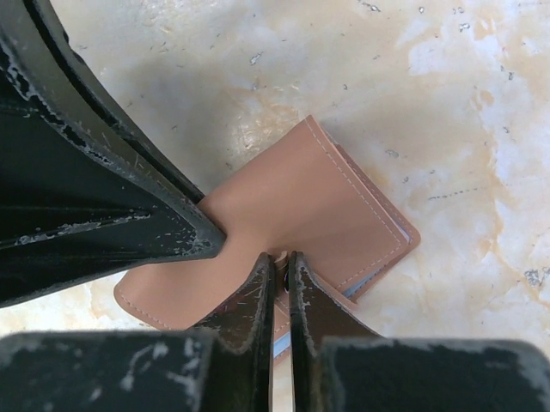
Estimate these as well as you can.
Would you say the spot at pixel (488, 298) sits under 10 centimetres away from the camera?
No.
Between the spot at pixel (119, 138) and the spot at pixel (453, 234), which is further from where the shot was taken?
The spot at pixel (453, 234), I'd say.
Is the spot at pixel (549, 269) less than 10 centimetres from the camera?
No.
Let me know the depth of the spot at pixel (377, 21). (Unit: centimeters)
Approximately 15.1 centimetres.
In this picture, how far from the camera is the spot at pixel (525, 18), in centimeters?
Roughly 14.6 centimetres from the viewpoint.
Estimate the true distance between the spot at pixel (488, 298) and the spot at pixel (549, 269). (Unit: centimeters)
Around 3.0 centimetres, point to point.
